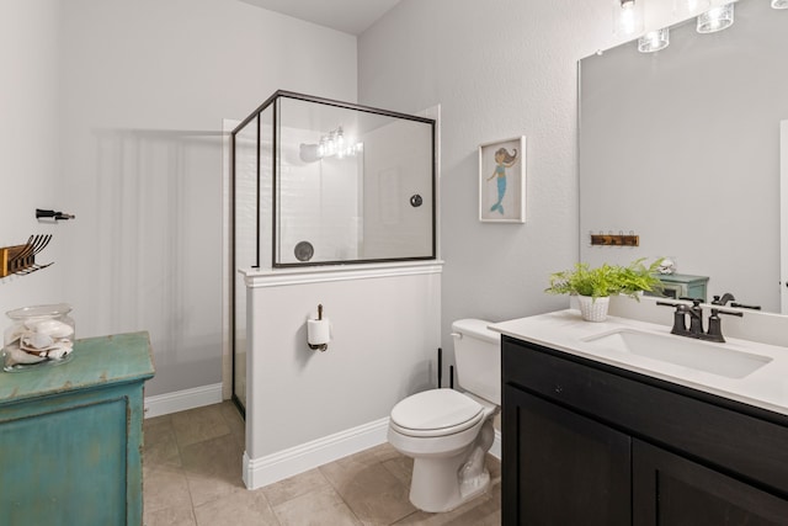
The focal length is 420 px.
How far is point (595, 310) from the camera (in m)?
1.64
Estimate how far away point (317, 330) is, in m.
2.15
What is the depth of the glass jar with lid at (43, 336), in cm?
125.2
